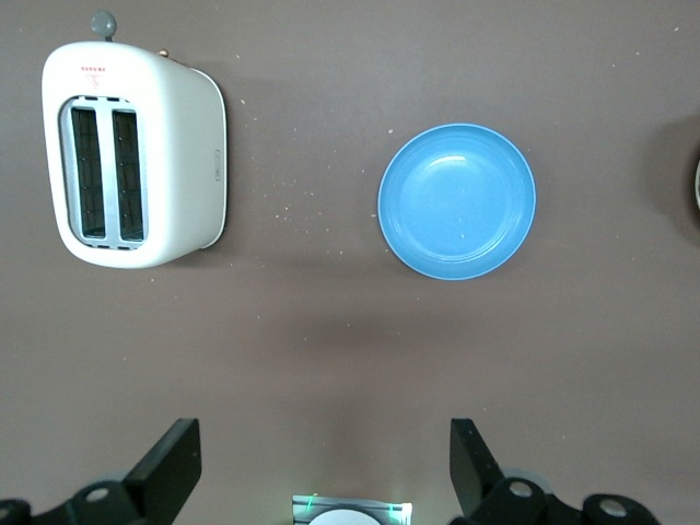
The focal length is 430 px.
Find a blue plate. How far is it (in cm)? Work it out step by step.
Pixel: (457, 186)
Opposite edges: (378, 201), (535, 201)
Apparent span = 535 - 378 = 157 px
Physical span ≈ 19.8 cm
Depth = focal length · physical span / apparent span = 430 · 19.8 / 157 = 54.2 cm
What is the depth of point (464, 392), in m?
0.626
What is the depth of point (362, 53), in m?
0.525
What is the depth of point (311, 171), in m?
0.565
